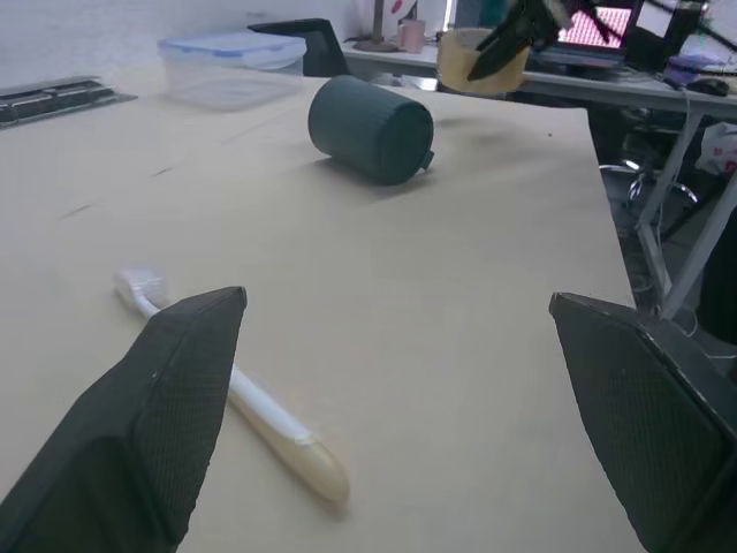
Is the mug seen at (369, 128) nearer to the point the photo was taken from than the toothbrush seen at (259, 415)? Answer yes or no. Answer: No.
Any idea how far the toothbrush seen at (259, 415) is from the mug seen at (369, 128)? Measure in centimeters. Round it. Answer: 27
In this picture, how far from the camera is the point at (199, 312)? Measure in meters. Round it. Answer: 0.08
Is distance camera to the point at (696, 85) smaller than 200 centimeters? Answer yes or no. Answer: Yes.
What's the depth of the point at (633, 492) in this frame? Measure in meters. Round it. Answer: 0.07
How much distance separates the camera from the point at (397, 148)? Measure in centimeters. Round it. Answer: 38
